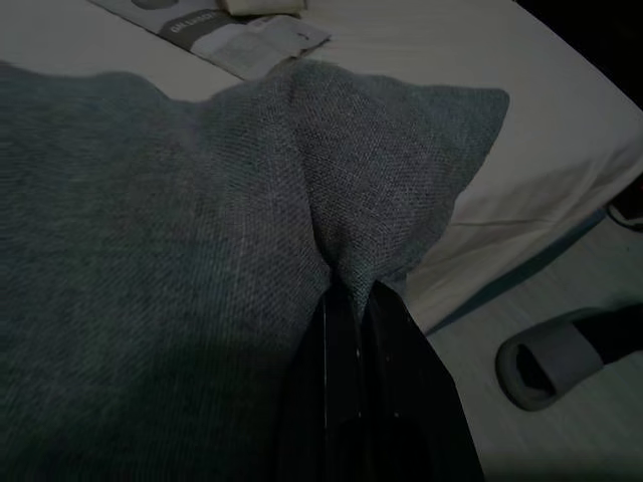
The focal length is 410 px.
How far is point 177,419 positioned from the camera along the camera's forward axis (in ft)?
0.243

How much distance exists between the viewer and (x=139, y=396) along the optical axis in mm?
75

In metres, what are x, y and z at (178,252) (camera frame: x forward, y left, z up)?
(0.087, 0.030, -0.004)

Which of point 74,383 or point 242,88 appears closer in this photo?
point 74,383

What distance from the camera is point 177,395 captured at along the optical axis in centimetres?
7.5

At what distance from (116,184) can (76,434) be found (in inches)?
2.12

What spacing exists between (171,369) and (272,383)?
0.063 feet

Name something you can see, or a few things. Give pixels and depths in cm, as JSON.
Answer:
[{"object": "pillow", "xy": [182, 252], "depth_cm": 8.7}]

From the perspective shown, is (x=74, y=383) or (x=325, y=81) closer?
(x=74, y=383)

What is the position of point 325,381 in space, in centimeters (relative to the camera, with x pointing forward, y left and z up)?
(7.0, -0.1, -2.5)

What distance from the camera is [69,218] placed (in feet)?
0.300

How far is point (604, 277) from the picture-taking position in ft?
2.943

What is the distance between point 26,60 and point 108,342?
1.188ft

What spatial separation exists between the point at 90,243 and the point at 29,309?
17 millimetres

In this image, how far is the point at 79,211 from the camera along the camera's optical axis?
0.304 ft

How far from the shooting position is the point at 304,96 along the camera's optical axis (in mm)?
110

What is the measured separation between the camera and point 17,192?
92 millimetres
